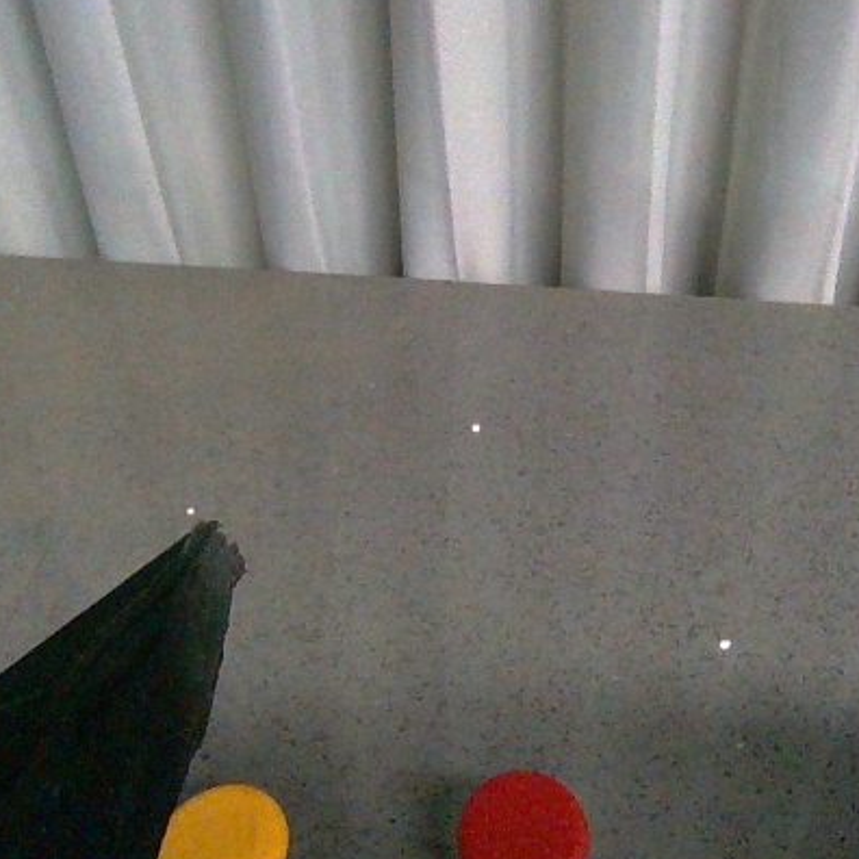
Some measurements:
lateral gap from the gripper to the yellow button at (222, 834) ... 9cm to the left
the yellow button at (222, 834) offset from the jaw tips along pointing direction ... 7cm
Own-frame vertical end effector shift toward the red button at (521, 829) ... down
